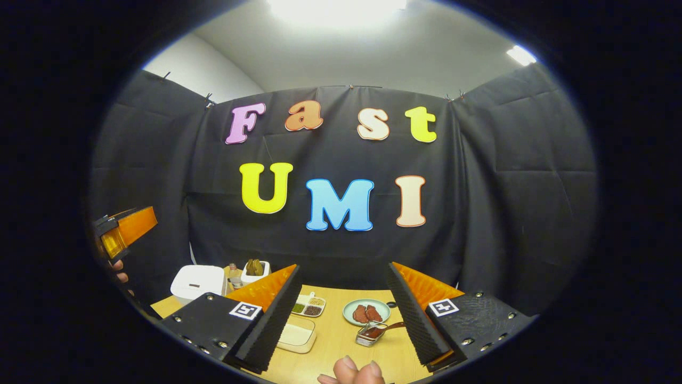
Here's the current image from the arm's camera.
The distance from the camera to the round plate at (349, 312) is 0.56 meters.
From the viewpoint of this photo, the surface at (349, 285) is 0.85 meters away.
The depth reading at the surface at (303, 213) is 0.88 meters.
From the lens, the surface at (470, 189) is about 0.72 meters away.
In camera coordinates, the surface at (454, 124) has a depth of 0.84 meters.
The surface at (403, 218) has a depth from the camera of 0.87 meters.
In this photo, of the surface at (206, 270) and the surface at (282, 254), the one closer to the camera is the surface at (206, 270).
